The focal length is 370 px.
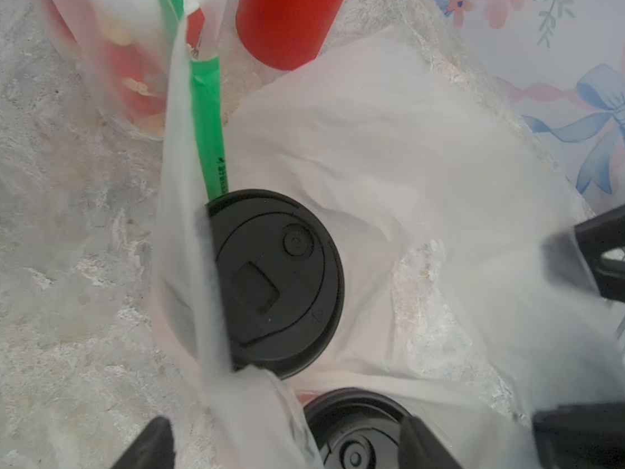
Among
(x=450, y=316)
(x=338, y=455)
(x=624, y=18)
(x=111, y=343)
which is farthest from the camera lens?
(x=624, y=18)

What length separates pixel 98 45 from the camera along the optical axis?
0.231 meters

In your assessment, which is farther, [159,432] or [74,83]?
[74,83]

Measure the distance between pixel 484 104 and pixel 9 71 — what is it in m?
0.551

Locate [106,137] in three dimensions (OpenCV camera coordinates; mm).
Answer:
(-193, -86, 338)

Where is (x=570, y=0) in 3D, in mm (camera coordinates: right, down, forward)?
(326, -279, 482)

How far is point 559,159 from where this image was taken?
596 mm

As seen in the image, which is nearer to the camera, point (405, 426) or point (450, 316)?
point (405, 426)

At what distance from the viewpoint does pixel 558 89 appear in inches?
21.50

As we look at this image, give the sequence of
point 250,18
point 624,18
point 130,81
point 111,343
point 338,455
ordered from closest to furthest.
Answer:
point 338,455, point 130,81, point 111,343, point 250,18, point 624,18

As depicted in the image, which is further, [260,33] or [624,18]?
[624,18]

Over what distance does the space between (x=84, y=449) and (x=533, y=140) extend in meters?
0.621

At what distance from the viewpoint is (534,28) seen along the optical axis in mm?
527

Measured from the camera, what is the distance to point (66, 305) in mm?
295

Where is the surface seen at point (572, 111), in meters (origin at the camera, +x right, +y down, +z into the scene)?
(0.368, -0.165, 0.548)

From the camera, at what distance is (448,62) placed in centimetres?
52.1

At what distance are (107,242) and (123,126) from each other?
105 mm

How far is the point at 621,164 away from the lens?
541 mm

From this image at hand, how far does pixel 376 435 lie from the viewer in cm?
17.3

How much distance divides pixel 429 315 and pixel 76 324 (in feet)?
1.097

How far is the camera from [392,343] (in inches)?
15.21

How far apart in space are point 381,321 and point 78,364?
27.2 cm

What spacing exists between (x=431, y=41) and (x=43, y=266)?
52.2 centimetres
